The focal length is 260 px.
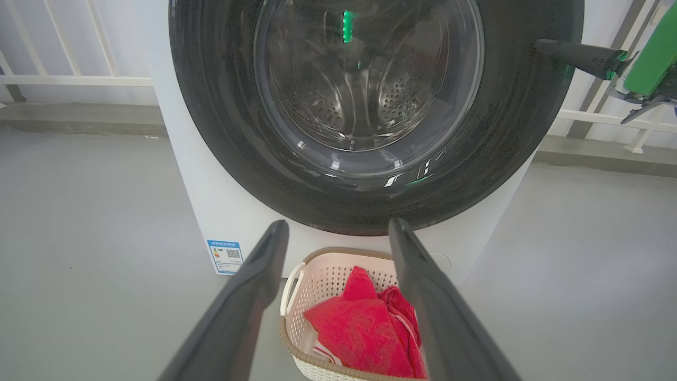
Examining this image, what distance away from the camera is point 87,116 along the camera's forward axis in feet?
3.820

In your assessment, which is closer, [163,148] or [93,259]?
[93,259]

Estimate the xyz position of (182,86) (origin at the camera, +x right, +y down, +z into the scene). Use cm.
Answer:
(-20.0, -12.4, 32.6)

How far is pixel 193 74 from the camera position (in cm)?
31.4

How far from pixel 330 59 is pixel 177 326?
0.575 m

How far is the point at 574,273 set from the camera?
661mm

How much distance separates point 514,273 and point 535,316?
0.121 meters

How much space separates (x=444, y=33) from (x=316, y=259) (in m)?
0.430

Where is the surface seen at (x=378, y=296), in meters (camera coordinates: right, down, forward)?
(0.081, 0.226, 0.512)

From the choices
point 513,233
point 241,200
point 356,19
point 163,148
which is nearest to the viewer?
point 356,19

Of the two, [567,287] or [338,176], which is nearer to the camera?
[338,176]

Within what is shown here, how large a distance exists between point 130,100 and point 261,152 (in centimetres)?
127.9

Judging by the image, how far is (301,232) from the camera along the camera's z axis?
0.503m

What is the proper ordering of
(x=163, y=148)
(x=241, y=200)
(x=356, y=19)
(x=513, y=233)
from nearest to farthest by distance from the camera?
(x=356, y=19) → (x=241, y=200) → (x=513, y=233) → (x=163, y=148)

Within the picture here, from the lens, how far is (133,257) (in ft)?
2.121

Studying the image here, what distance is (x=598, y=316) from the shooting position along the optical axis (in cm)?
55.5

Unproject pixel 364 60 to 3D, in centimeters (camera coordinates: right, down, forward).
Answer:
(3.6, -17.1, 35.8)

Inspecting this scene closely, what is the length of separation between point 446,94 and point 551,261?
0.648 m

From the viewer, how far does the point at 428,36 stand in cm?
33.2

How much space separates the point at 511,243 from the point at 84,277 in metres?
1.129

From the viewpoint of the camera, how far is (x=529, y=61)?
29.3 centimetres

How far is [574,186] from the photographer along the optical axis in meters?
1.064

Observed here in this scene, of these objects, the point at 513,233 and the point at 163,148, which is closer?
the point at 513,233
